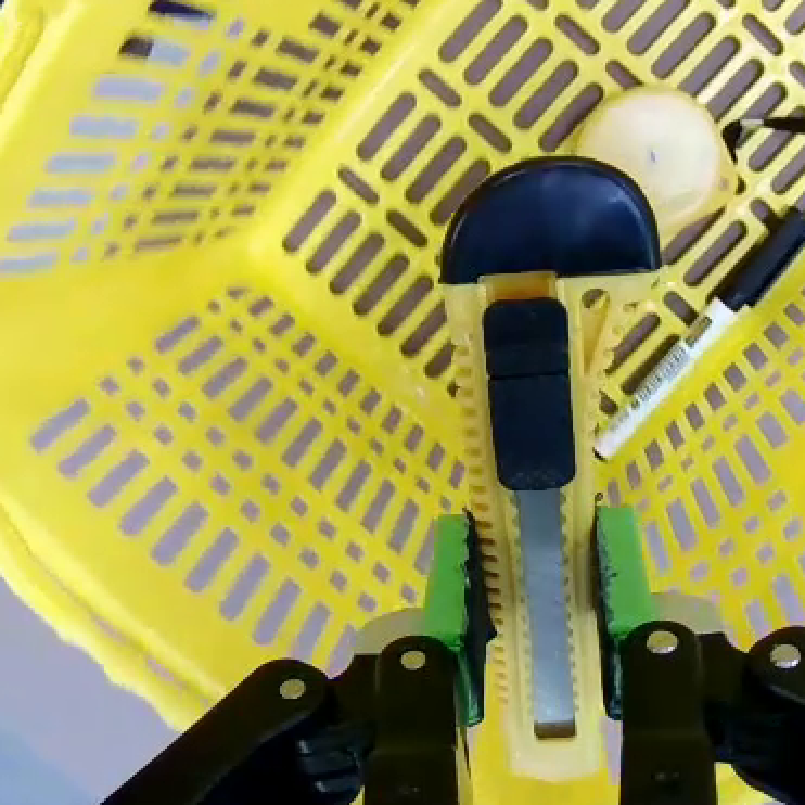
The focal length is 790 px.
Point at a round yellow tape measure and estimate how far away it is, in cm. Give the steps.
Position in the image: (656, 155)
Endpoints: (611, 100), (714, 211)
Size in pixels = √((714 - 611)² + (211 - 100)²) = 151 px
Physical size ≈ 5.9 cm
Distance = focal length × physical size / size in pixels = 790 × 5.9 / 151 = 30.9 cm
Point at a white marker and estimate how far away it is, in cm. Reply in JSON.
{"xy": [704, 335], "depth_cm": 32.1}
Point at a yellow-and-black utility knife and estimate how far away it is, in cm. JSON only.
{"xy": [530, 382], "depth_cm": 12.4}
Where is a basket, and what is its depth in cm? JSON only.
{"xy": [118, 231], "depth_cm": 23.1}
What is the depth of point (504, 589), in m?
0.139
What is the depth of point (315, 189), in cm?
33.0
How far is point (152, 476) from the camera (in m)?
0.220
